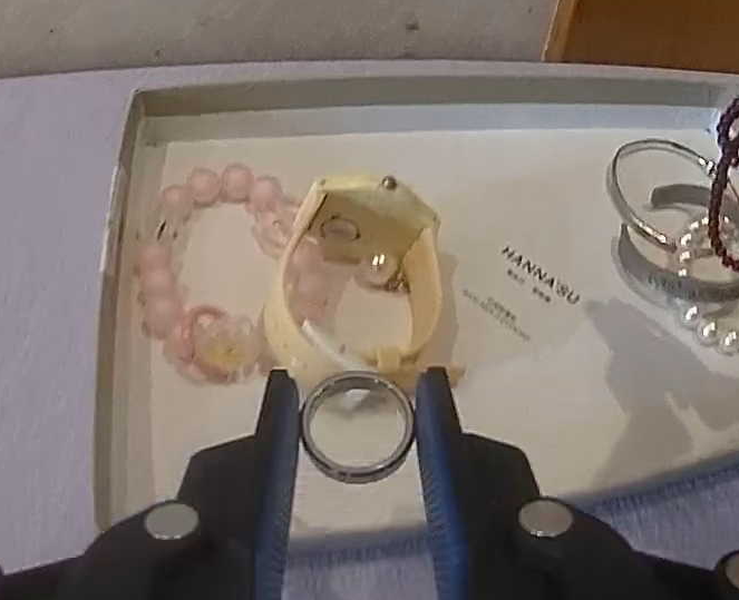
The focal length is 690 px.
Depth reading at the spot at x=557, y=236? 11 inches
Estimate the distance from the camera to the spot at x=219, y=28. 13 inches
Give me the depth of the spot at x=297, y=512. 8 inches
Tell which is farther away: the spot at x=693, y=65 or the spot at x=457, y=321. the spot at x=693, y=65
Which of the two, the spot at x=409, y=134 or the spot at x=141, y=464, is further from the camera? the spot at x=409, y=134
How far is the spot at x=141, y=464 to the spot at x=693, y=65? 15 inches
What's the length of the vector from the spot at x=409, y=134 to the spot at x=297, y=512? 7 inches
